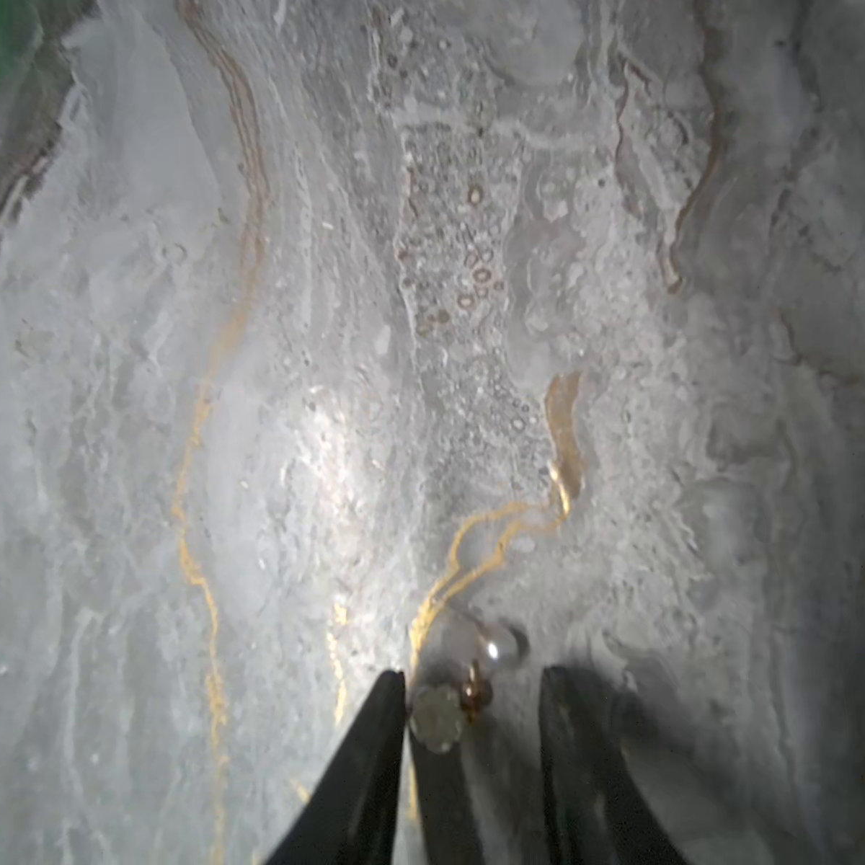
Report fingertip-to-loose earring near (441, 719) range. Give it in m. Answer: 0.010
